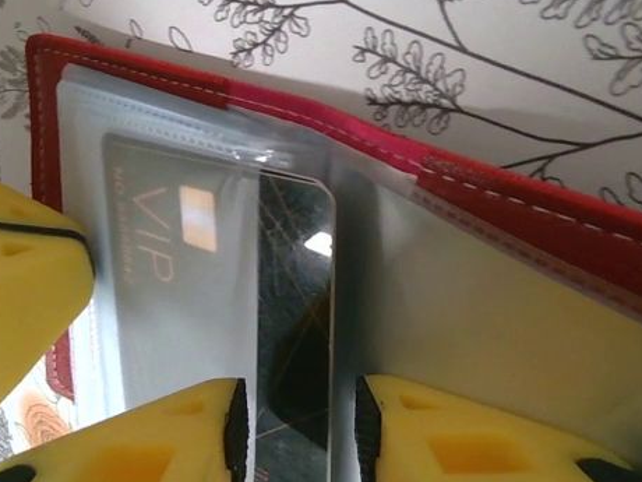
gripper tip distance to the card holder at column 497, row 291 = 4.0 centimeters
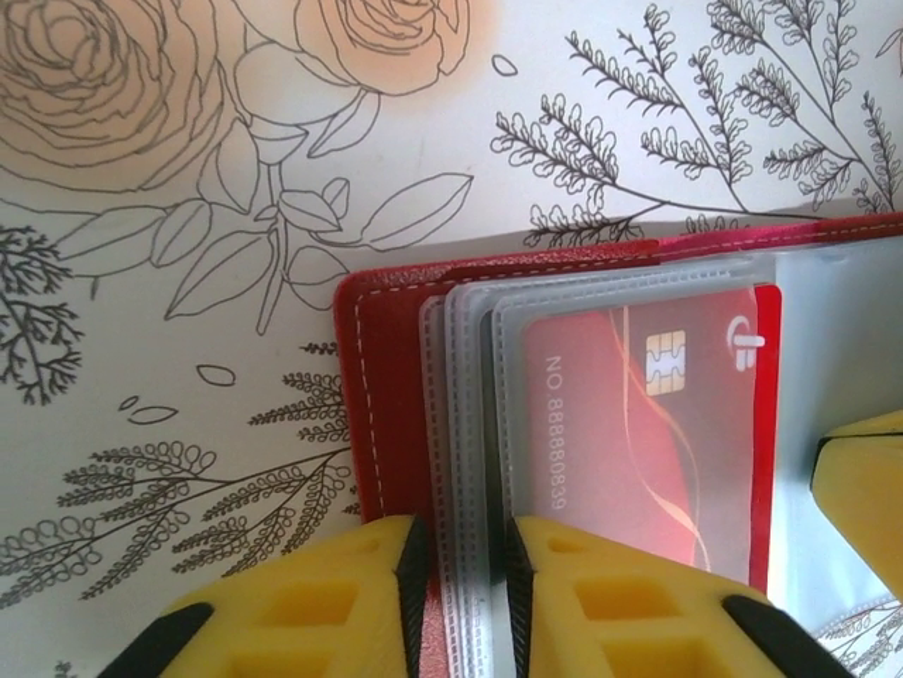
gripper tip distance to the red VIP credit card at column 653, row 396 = 4.2 centimeters
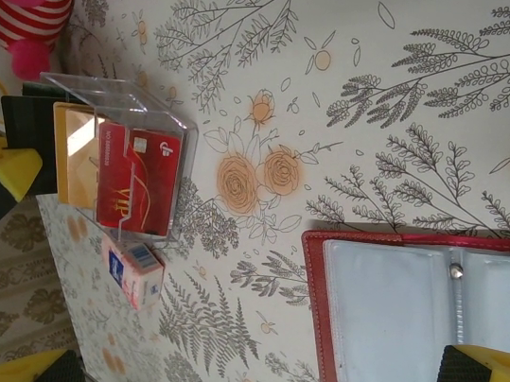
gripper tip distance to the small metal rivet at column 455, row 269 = 10.3 centimeters
